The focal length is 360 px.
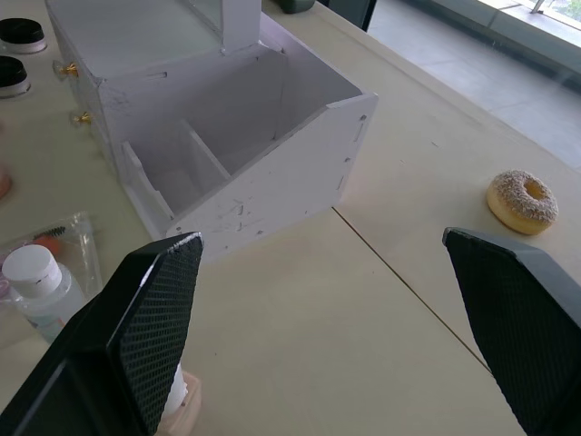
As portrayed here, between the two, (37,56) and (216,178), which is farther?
(37,56)

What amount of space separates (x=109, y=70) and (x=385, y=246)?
29.8 cm

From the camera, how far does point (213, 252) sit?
1.017ft

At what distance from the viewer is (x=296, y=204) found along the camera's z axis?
339 mm

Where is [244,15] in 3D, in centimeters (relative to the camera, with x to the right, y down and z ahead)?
(-4.0, -16.9, 30.0)

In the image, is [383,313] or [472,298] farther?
[383,313]

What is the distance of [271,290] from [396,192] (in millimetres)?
207

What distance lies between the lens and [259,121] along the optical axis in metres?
0.39

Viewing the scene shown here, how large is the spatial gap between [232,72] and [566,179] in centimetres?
50.0

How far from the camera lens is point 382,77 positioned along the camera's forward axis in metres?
0.62

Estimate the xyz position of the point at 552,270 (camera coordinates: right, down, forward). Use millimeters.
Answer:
(51, 11, 69)

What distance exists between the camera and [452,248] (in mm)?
99

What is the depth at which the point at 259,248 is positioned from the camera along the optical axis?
0.34m

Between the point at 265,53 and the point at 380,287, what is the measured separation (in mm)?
249

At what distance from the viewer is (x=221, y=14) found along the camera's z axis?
29.1 centimetres

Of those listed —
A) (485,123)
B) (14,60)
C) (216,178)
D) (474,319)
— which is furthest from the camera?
(485,123)

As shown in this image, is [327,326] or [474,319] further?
[327,326]

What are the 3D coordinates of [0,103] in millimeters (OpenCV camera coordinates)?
(-339, -130, 409)

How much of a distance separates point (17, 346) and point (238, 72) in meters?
0.28

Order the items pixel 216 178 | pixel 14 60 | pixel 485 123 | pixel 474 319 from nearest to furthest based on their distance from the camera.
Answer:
pixel 474 319
pixel 216 178
pixel 14 60
pixel 485 123

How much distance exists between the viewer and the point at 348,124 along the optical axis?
296 mm

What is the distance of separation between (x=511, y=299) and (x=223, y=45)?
30.6 centimetres

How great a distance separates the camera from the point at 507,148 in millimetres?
543
